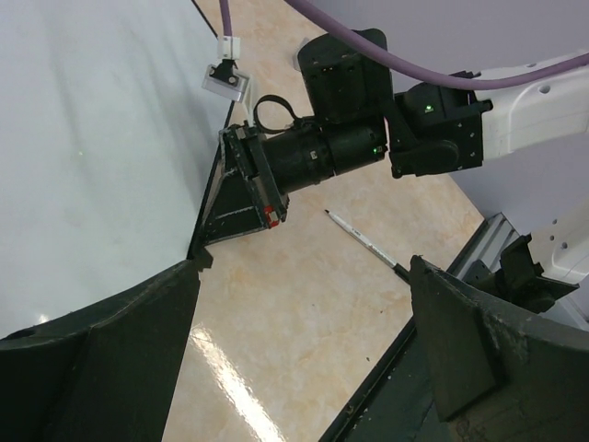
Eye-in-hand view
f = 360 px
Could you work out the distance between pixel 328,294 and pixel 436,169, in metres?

0.202 metres

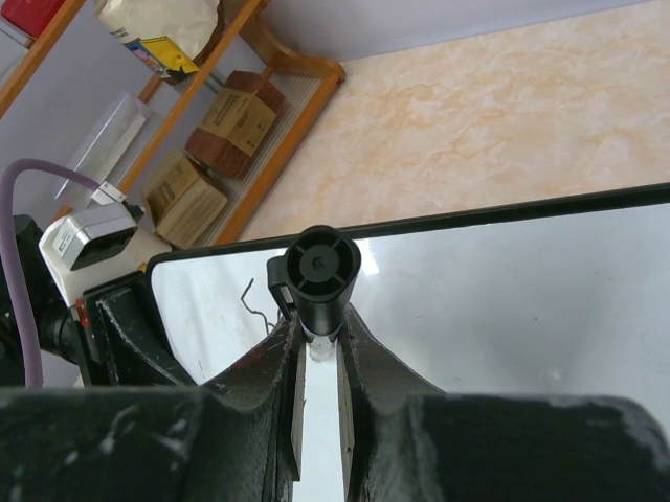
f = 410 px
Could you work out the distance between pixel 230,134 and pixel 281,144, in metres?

0.072 metres

